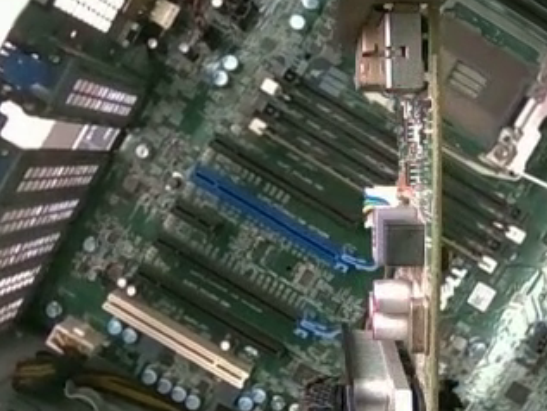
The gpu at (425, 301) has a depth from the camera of 13.3 cm.
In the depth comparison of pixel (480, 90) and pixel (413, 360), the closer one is pixel (413, 360).
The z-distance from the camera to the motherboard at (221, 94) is 36.5 cm.
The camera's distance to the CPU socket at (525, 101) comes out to 34.6 cm.
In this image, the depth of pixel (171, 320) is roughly 37.3 cm.
